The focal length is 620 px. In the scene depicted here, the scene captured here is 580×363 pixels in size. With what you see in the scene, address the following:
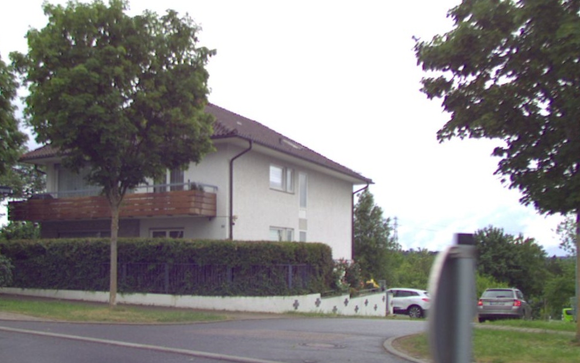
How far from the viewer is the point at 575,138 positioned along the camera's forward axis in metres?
11.3

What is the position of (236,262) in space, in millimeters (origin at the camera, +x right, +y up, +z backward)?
(-1684, -2433, -19163)

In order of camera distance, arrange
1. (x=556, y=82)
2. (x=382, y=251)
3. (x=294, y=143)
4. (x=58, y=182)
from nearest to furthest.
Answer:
1. (x=556, y=82)
2. (x=58, y=182)
3. (x=294, y=143)
4. (x=382, y=251)

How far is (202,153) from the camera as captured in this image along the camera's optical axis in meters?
16.9

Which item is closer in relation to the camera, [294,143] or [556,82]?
[556,82]

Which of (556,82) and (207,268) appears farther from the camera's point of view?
(207,268)

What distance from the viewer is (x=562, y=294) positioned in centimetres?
7653

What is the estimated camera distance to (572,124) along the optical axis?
35.8ft

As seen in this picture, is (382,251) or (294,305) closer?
(294,305)

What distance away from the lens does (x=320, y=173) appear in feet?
109

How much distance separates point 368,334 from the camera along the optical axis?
41.4ft

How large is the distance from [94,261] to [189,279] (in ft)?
13.4

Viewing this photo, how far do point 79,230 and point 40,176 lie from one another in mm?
5208

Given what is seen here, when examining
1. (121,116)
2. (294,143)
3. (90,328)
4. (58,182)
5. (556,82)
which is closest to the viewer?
(556,82)

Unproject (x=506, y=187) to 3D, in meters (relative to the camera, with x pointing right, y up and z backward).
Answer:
(3.76, -0.14, -11.69)

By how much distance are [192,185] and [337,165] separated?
54.4ft

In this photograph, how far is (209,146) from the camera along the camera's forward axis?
661 inches

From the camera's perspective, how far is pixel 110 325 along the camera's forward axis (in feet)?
42.2

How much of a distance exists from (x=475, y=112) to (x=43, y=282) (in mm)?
16741

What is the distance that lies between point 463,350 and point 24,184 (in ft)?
88.4

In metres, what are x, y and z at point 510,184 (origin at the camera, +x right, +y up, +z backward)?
(3.82, -0.10, -11.67)

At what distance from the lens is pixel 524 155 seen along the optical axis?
11.4 meters

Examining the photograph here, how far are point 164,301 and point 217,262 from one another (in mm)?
2223
